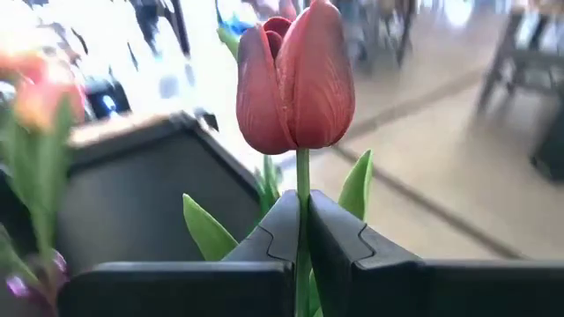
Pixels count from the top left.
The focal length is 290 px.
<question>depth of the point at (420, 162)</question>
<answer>~1.9m.</answer>
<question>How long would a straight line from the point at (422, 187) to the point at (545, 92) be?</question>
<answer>~1.4m.</answer>
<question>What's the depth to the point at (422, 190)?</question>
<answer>~1.7m.</answer>
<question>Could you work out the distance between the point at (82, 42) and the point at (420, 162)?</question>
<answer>~2.1m.</answer>
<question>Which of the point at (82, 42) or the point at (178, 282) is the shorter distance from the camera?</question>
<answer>The point at (178, 282).</answer>
